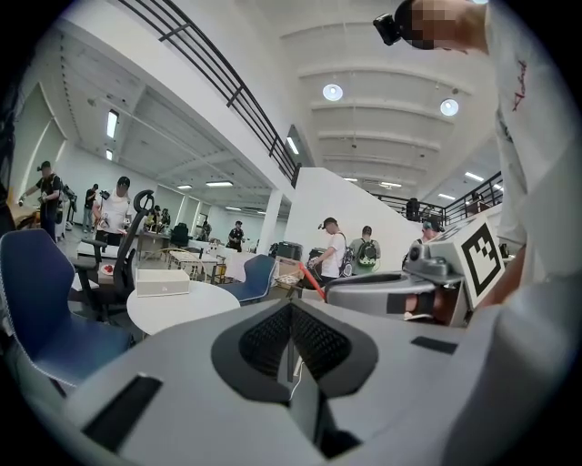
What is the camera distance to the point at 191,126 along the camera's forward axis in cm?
181.0

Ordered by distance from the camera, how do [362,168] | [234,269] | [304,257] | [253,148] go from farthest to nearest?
1. [362,168]
2. [304,257]
3. [253,148]
4. [234,269]

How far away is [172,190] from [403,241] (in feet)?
27.812

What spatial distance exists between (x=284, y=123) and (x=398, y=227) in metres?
4.500

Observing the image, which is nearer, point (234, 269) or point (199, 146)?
point (234, 269)

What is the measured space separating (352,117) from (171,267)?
23.472 feet

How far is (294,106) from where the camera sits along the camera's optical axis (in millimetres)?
3463

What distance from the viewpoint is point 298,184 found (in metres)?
4.397

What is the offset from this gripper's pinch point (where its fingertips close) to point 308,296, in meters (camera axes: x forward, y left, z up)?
(1.054, -0.159, -0.529)

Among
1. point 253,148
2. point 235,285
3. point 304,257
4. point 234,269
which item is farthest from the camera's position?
point 304,257

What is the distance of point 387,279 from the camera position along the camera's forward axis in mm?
143

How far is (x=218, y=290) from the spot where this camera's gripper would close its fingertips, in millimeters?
773

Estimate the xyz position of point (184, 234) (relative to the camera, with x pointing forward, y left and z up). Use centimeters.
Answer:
(425.1, 384.0, -9.3)

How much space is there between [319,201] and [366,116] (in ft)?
13.616

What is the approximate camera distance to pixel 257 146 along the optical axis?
8.019ft

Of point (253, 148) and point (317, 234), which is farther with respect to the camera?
point (317, 234)

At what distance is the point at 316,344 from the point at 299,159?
713.6 centimetres

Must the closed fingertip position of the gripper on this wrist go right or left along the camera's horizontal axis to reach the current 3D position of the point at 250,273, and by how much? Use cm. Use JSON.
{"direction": "left", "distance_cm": 47.8}

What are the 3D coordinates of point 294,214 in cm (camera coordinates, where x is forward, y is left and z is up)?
(424.2, -12.4, 54.6)

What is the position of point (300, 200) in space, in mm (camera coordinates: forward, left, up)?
(4260, -327, 986)

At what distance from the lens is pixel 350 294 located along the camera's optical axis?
11.6cm

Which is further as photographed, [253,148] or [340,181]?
[340,181]

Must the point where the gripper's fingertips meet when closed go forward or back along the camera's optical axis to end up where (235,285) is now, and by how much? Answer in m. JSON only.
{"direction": "forward", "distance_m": 1.355}

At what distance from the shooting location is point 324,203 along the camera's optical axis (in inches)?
158.07

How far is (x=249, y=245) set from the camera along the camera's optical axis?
6141mm

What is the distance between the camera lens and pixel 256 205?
5927 millimetres

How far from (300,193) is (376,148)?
478.9 centimetres
